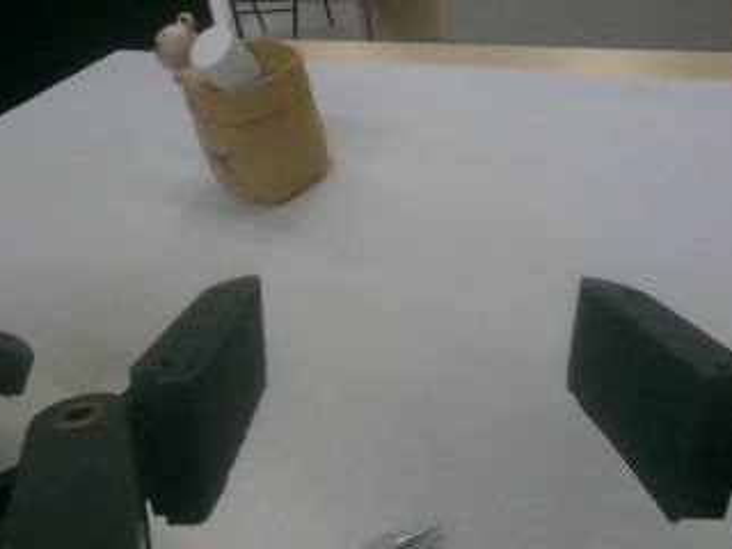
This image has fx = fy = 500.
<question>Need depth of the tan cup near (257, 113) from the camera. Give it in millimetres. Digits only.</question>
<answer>272</answer>
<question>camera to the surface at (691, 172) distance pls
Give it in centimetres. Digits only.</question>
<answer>27.3</answer>
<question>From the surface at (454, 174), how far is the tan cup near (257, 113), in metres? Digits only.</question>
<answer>0.123</answer>
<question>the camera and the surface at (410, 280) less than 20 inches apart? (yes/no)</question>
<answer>Yes.</answer>
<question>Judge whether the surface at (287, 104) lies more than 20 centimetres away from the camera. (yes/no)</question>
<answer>Yes.</answer>
